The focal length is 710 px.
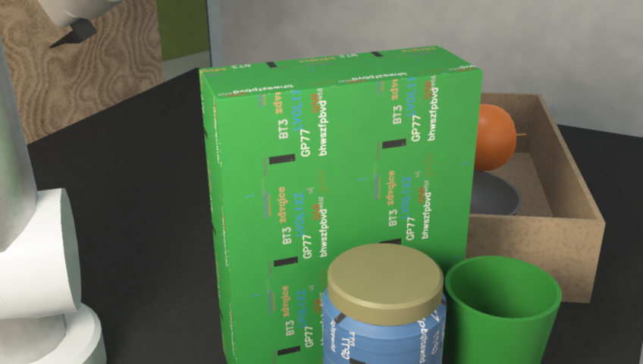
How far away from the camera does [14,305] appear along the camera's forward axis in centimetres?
43.3

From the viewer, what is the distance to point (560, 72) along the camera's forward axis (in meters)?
0.99

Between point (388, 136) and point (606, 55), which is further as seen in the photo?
point (606, 55)

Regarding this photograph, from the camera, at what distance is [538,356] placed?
1.442 feet

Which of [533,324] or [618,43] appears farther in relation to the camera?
[618,43]

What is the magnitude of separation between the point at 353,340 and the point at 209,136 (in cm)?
14.8

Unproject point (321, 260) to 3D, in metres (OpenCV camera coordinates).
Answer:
(0.000, 0.050, 0.448)

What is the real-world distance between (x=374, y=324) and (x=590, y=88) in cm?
71.6

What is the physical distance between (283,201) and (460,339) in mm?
140

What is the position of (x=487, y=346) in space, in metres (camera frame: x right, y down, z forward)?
(0.100, 0.099, 0.427)

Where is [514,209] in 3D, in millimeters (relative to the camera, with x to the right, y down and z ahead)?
(180, 26, 662)

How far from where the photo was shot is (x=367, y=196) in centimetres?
43.8

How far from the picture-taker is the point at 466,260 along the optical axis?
47.0 cm

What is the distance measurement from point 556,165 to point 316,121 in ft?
1.23

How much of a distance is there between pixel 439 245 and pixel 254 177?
0.463ft

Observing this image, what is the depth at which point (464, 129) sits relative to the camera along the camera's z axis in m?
0.44

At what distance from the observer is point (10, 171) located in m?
0.41

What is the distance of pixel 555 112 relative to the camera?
3.346 feet

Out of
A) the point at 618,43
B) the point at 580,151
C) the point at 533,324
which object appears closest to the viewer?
the point at 533,324

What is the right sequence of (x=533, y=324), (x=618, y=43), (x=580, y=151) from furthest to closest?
(x=618, y=43) → (x=580, y=151) → (x=533, y=324)

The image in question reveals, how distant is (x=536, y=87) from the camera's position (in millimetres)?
1018

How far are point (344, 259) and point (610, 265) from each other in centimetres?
31.4
